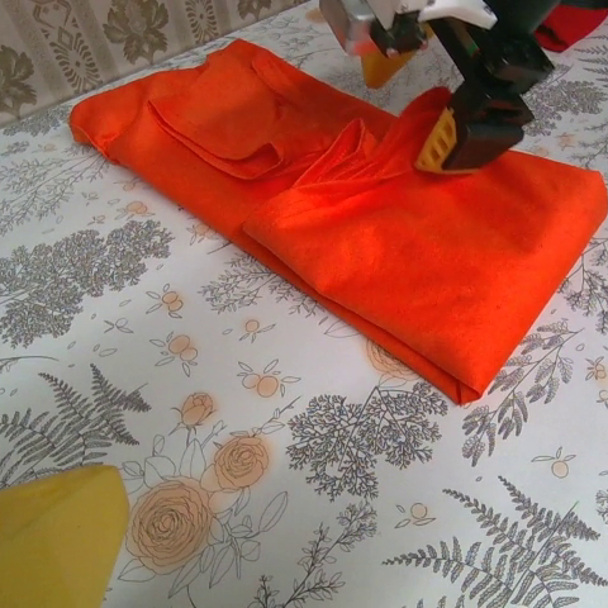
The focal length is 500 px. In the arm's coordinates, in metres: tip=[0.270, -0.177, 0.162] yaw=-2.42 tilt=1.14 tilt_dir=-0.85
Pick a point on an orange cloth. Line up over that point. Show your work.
Orange cloth: pixel (441, 266)
Spot straight below the gripper: (375, 606)
Offset right in the image ≈ 0.042 m
Offset up in the image ≈ 0.161 m
Image right, in the arm's axes = (cos(yaw), sin(yaw)) = (cos(-2.42), sin(-2.42)) = (-0.751, -0.661)
Image up, in the arm's axes = (-sin(yaw), cos(yaw)) = (0.661, -0.751)
Move = offset right × image right + offset up × image up = 0.042 × (-0.751, -0.661) + 0.161 × (0.661, -0.751) = (0.075, -0.149) m
Goal = tip + move = (0.270, -0.177) + (0.075, -0.149) = (0.345, -0.326) m
Distance to move = √(0.075² + (-0.149)²) = 0.167 m
Already lined up (within 0.02 m)? 0.167 ≥ 0.02, so no
